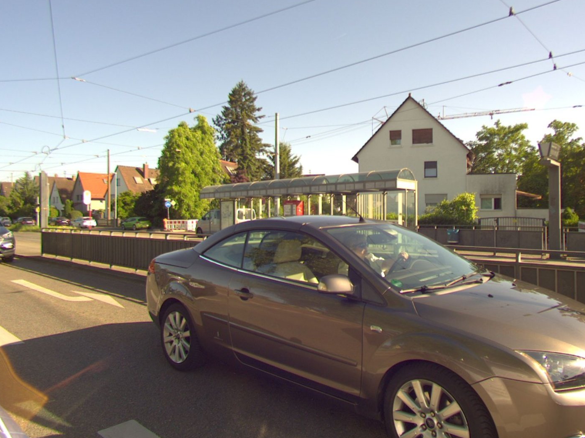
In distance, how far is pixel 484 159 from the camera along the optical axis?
5383 centimetres

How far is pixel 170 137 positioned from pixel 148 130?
8.53 m

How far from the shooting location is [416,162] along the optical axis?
35160 mm

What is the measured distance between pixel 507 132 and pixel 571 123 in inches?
435

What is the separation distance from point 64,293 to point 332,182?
1056 centimetres

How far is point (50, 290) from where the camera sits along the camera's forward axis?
879 centimetres

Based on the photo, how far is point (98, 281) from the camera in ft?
32.5

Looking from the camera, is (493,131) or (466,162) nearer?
(466,162)

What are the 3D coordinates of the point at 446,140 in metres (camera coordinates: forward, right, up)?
(34.25, 13.01, 6.46)

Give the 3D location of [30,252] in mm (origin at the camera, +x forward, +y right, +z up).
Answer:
(17534, -10277, -1279)

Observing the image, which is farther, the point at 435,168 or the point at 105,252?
the point at 435,168

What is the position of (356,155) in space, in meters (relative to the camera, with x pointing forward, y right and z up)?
(36.82, 5.77, 5.56)

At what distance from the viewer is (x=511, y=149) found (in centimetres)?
5181

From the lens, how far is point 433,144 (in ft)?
114

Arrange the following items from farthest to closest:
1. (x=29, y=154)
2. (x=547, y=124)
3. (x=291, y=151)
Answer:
(x=291, y=151), (x=547, y=124), (x=29, y=154)

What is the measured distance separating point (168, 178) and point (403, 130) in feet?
83.6

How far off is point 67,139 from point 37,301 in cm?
1621

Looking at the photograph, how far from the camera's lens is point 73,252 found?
1312 centimetres

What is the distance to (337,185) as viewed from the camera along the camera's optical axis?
53.1ft

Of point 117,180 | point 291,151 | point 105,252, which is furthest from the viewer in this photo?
point 117,180

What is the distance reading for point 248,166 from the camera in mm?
56336

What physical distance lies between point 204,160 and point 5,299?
41.4 metres
